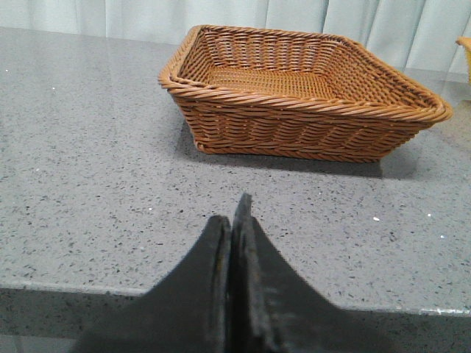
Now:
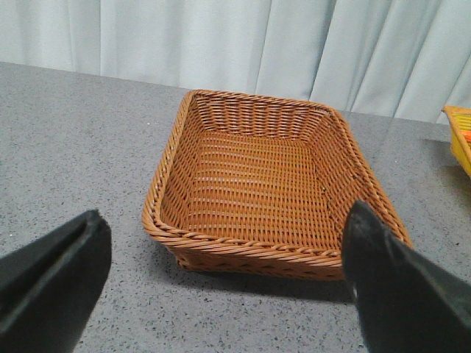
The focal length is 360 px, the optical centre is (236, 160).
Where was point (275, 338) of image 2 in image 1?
[308, 198]
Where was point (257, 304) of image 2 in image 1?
[285, 176]
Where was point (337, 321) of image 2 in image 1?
[373, 189]
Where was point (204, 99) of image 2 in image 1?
[212, 34]
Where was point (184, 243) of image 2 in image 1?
[204, 93]
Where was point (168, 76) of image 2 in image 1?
[173, 34]
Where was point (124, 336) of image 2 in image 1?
[144, 193]
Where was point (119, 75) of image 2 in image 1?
[125, 35]
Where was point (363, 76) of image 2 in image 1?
[371, 24]
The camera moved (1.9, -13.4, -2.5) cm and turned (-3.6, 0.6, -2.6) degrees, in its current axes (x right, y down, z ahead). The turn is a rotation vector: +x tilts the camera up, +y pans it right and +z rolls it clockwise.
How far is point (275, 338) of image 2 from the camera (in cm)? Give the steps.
Match in image 1: (308, 198)
Lens distortion: small
With the camera's turn undone = (308, 198) rotated by (3.6, -0.6, 2.6) degrees = (302, 178)
Disparity in y = 178 − 338 = -160 px
Pixels from centre = 178 − 160 = 18 px
Depth = (focal length × move down − pixels from centre × move ahead) ÷ disparity = (360 × (-13.4) − 18 × (-2.5)) ÷ (-160) = (-4824 − (-45)) ÷ (-160) = -4779 ÷ (-160) = 29.9 cm
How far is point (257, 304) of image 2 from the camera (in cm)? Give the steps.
Match in image 1: (285, 176)
Lens distortion: small
With the camera's turn undone = (285, 176) rotated by (3.6, -0.6, 2.6) degrees = (281, 155)
Disparity in y = 155 − 304 = -149 px
Pixels from centre = 155 − 160 = -5 px
Depth = (focal length × move down − pixels from centre × move ahead) ÷ disparity = (360 × (-13.4) − (-5) × (-2.5)) ÷ (-149) = (-4824 − 12.5) ÷ (-149) = -4836.5 ÷ (-149) = 32.5 cm
